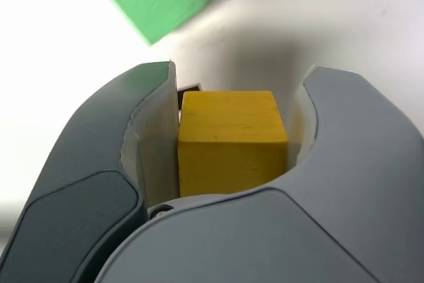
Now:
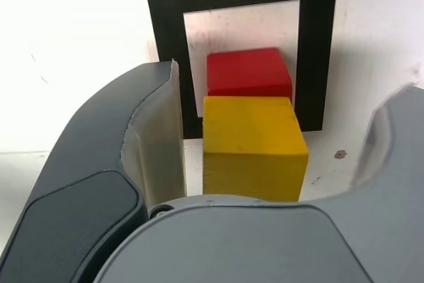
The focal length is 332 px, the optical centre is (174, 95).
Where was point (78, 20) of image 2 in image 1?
[45, 142]
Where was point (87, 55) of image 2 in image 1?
hidden
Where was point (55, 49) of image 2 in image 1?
[35, 161]
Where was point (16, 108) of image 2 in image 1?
[19, 201]
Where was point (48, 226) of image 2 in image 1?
on the gripper
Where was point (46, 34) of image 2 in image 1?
[28, 152]
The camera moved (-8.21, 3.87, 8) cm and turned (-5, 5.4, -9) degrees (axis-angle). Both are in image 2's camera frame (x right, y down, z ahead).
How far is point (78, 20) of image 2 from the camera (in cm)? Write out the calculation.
Match in image 1: (45, 142)
Lens distortion: small
Corrected for the turn = (45, 142) rotated by (5, -5.4, 9) degrees = (5, 90)
Parallax in x = 5 - 78 = -73 px
Pixels from centre = 5 - 174 = -169 px
Depth = (focal length × move right - pixels from centre × move ahead) / parallax = (332 × (-8.21) - (-169) × 8) / (-73) = (-2725.72 - (-1352)) / (-73) = -1373.72 / (-73) = 18.8 cm
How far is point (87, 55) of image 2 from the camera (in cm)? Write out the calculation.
Match in image 1: hidden, so can't triangulate
Estimated depth ≈ 19.9 cm
